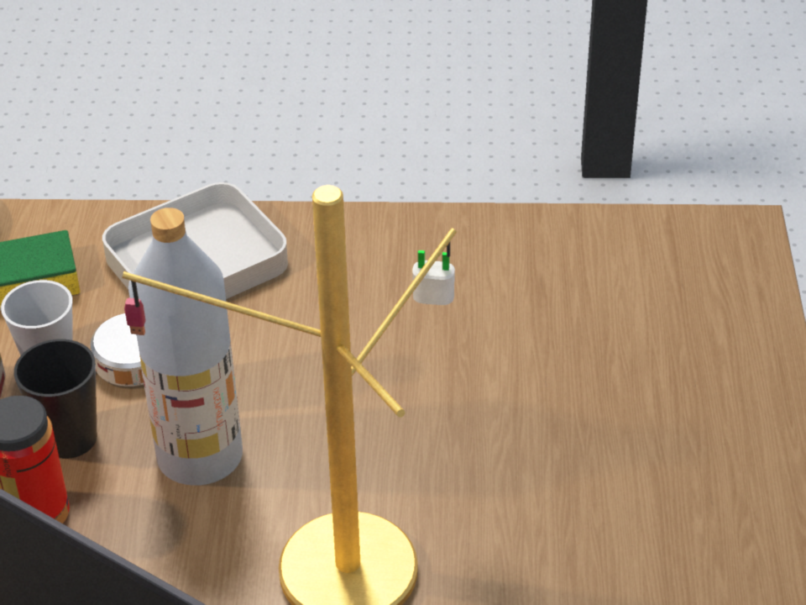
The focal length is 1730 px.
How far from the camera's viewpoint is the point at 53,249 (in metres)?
1.933

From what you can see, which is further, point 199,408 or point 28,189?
point 28,189

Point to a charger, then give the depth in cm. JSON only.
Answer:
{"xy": [434, 281], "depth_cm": 155.0}

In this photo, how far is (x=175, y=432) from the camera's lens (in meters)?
1.676

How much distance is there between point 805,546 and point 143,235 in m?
0.830

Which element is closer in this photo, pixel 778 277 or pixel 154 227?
pixel 154 227

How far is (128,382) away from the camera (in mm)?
1819

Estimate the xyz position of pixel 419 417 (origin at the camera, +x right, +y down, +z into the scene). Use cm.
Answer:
(1.7, 11.9, 179.1)

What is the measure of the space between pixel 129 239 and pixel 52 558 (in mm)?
649

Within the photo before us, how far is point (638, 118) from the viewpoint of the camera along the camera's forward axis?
3284mm

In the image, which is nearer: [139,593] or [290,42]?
[139,593]

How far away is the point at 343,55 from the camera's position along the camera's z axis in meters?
3.449

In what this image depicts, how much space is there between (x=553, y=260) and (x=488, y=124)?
1340 mm

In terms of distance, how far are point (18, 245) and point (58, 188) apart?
1.238 m

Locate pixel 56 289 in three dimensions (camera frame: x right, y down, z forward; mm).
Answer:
(-367, -14, 1830)

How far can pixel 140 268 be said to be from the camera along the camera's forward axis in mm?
1577

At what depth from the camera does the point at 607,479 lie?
1725 mm

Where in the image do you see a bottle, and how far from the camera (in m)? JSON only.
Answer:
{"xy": [187, 358], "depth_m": 1.606}

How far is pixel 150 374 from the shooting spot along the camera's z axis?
1636 millimetres
